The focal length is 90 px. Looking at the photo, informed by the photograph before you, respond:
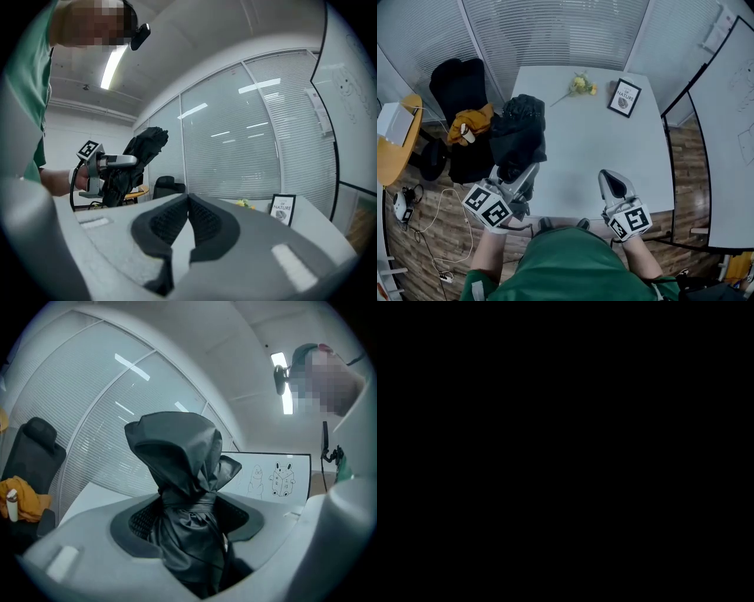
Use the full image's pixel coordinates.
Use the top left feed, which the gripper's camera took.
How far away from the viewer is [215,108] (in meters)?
1.042

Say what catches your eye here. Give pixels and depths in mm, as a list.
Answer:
- umbrella (138, 153): 238 mm

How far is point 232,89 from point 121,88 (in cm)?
343.2

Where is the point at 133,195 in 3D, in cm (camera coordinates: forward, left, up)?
(116.7, 85.3, -70.6)

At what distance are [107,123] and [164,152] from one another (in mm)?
2571

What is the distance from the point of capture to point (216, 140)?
3.292 feet

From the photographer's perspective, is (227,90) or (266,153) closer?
(266,153)

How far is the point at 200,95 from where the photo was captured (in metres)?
1.204

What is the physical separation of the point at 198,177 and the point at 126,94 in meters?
2.969

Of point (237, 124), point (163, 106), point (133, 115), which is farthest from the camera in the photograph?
point (133, 115)

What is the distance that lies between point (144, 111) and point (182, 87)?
1.509 meters

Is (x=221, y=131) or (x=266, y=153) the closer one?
(x=266, y=153)

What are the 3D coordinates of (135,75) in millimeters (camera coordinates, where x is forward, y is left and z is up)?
(1988, 1607, 2237)

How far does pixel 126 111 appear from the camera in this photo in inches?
106.38

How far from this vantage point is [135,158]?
22.3 centimetres

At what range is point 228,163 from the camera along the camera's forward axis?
2.947ft

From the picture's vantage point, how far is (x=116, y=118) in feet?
8.373

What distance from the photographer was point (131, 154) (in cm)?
23.5
